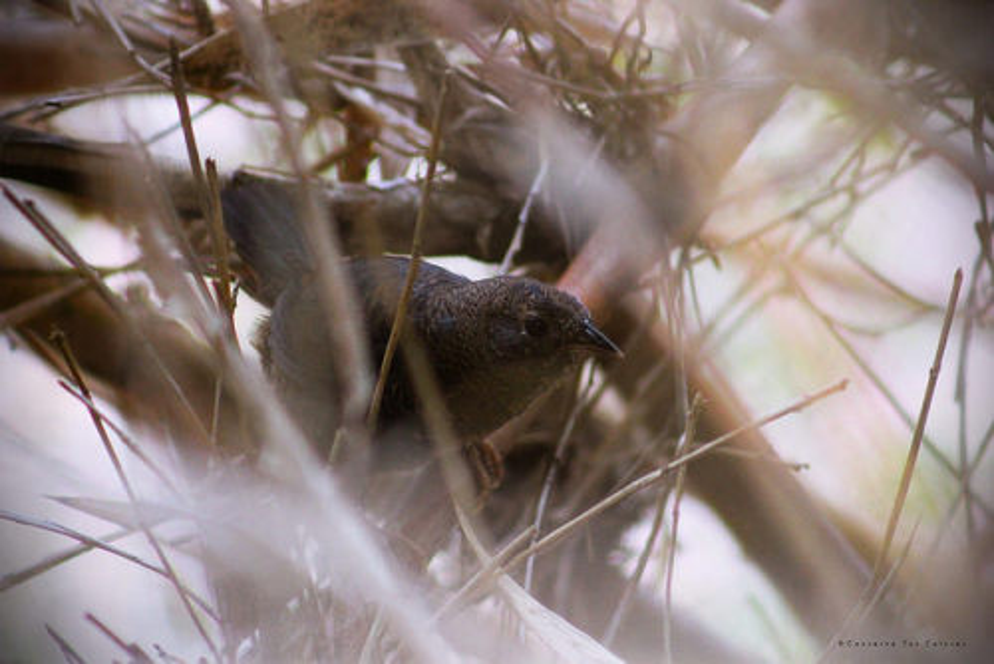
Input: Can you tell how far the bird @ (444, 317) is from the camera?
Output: approximately 32.7 cm
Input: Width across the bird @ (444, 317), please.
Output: approximately 5.8 cm
